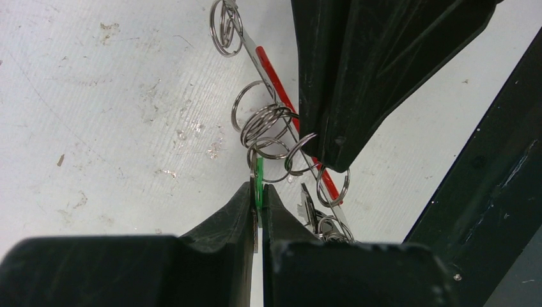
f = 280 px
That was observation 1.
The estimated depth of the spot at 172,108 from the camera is 25.0 centimeters.
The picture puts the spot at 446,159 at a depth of 28.4 centimeters.
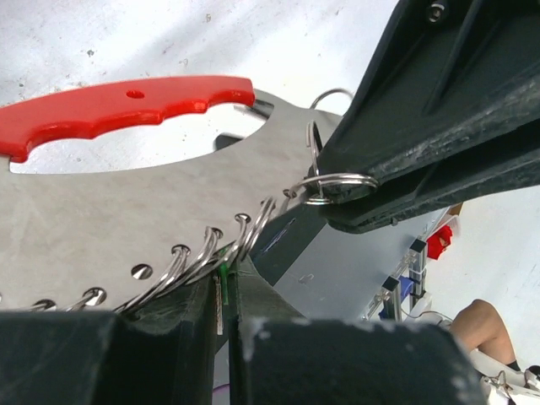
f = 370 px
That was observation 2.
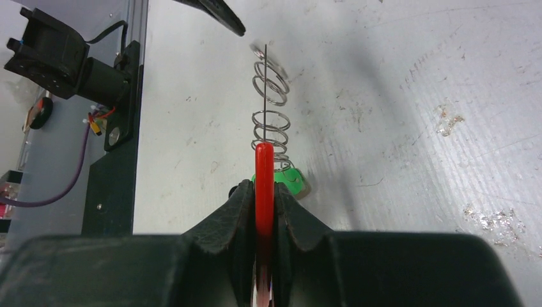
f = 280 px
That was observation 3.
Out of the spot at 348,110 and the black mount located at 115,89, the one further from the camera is the black mount located at 115,89.
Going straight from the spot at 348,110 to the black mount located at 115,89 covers 37.4 centimeters.
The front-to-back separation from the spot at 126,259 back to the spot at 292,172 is 18.7 centimeters.
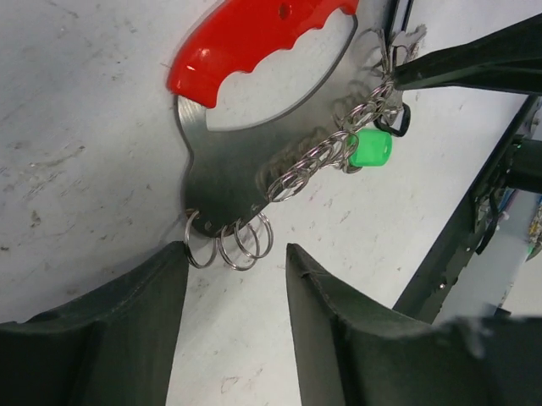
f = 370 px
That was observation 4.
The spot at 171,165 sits 13.6 centimeters from the camera.
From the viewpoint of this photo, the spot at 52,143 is 10.4 centimeters away.
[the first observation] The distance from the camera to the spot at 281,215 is 9.7 centimeters.
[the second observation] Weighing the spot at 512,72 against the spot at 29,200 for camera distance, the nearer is the spot at 512,72.
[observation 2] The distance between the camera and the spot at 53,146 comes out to 22.1 centimeters.
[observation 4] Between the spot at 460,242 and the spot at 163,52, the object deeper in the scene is the spot at 460,242.
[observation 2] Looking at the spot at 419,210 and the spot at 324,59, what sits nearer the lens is the spot at 419,210.
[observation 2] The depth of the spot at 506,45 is 10.1 centimeters.
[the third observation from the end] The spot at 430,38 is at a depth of 11.9 centimeters.
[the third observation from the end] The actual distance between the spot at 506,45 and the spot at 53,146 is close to 23.3 centimeters.
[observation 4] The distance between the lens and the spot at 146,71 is 11.9 centimeters.
